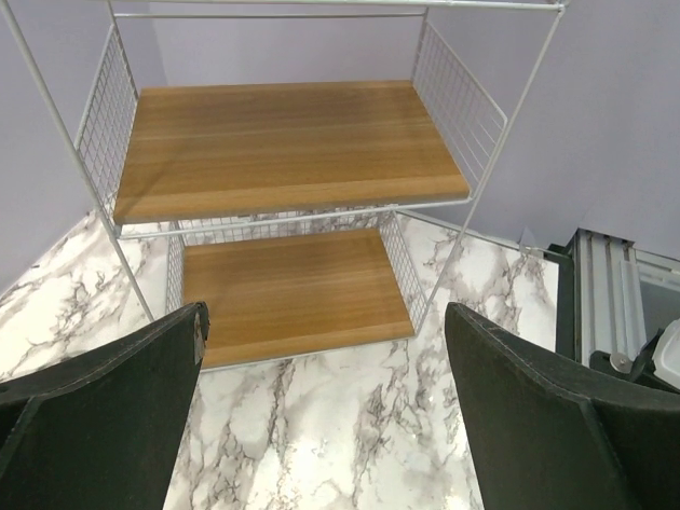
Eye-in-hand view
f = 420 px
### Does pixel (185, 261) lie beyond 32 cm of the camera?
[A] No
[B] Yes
B

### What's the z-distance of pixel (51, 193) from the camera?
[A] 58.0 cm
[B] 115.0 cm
A

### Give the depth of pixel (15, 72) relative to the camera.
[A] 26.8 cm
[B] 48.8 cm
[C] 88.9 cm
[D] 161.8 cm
B

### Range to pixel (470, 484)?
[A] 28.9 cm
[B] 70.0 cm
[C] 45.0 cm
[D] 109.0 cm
C

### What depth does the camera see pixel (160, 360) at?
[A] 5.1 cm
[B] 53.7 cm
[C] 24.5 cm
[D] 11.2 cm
D

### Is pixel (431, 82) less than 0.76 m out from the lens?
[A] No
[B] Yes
B

